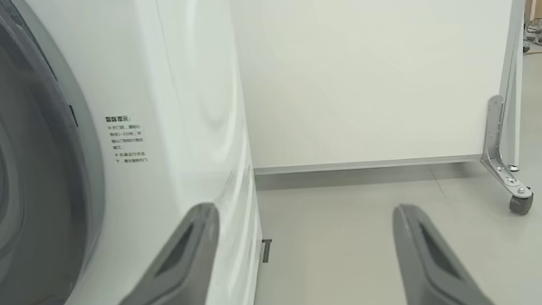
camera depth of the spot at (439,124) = 42.2 inches
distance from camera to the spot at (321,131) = 42.9 inches
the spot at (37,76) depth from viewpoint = 13.3 inches
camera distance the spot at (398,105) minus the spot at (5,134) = 26.8 inches
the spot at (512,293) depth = 29.7 inches
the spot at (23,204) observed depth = 15.6 inches
